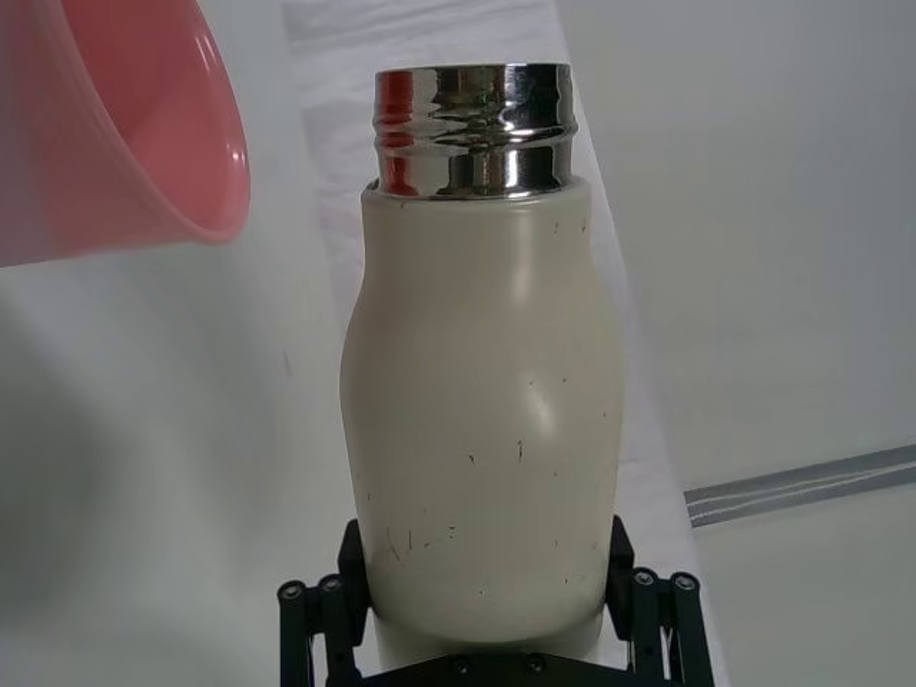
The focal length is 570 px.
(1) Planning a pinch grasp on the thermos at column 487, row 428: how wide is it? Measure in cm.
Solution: About 6.5 centimetres.
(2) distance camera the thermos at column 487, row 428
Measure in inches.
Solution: Approximately 4.6 inches.
